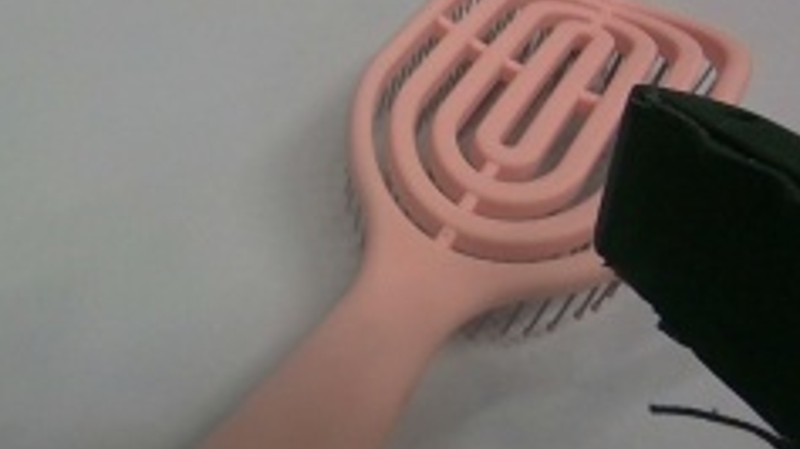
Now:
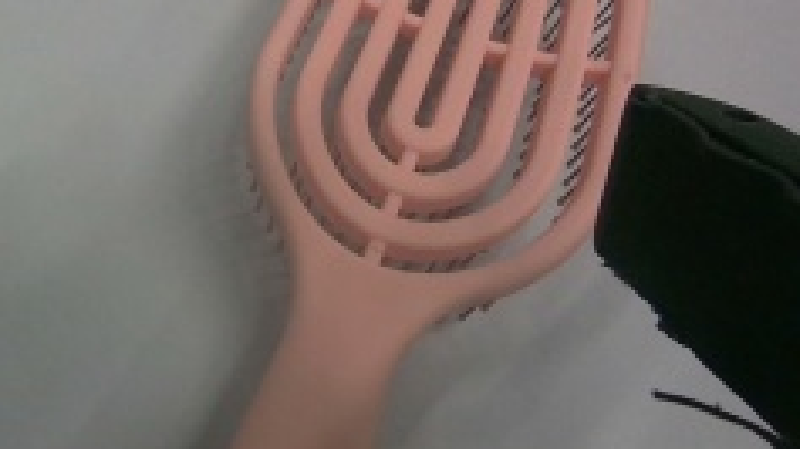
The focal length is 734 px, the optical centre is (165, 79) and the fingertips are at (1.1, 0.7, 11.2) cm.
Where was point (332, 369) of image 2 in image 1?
[380, 324]
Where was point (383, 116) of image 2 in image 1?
[471, 133]
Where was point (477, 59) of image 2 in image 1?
[568, 103]
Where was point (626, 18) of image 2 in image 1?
[721, 90]
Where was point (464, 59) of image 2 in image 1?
[555, 101]
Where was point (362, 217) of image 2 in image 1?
[439, 208]
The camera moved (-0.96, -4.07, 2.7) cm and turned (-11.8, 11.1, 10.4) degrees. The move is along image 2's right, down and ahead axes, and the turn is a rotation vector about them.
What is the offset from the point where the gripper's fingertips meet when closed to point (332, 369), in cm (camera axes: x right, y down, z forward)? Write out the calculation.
In image 1: (380, 324)
Lens distortion: small
With the camera's turn undone = (380, 324) rotated by (11.8, -11.1, -10.4) degrees = (251, 132)
Parallax in y = 132 − 369 = -237 px
Pixels from centre = 132 − 79 = 53 px
Depth = (focal length × move down − pixels from centre × move ahead) / parallax = (734 × (-4.07) − 53 × 2.7) / (-237) = (-2987.38 − 143.1) / (-237) = -3130.48 / (-237) = 13.2 cm
Right of the camera = (x − centre x) × depth / focal length = (332 − 165) × 13.2 / 734 = 3.0 cm
Down from the camera = (y − centre y) × depth / focal length = (369 − 79) × 13.2 / 734 = 5.2 cm
Offset = (right, down, depth) − fingertips = (3.0, 5.2, 13.2) − (1.1, 0.7, 11.2) = (1.9, 4.5, 2.0) cm
Between the fingers? no
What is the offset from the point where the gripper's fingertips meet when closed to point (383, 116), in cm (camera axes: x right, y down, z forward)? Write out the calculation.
In image 1: (471, 133)
Lens distortion: small
With the camera's turn undone = (471, 133) rotated by (11.8, -11.1, -10.4) degrees = (309, -59)
Parallax in y = -59 − 116 = -175 px
Pixels from centre = -59 − 79 = -138 px
Depth = (focal length × move down − pixels from centre × move ahead) / parallax = (734 × (-4.07) − (-138) × 2.7) / (-175) = (-2987.38 − (-372.6)) / (-175) = -2614.78 / (-175) = 14.9 cm
Right of the camera = (x − centre x) × depth / focal length = (383 − 165) × 14.9 / 734 = 4.4 cm
Down from the camera = (y − centre y) × depth / focal length = (116 − 79) × 14.9 / 734 = 0.8 cm
Offset = (right, down, depth) − fingertips = (4.4, 0.8, 14.9) − (1.1, 0.7, 11.2) = (3.3, 0.1, 3.7) cm
Between the fingers? no
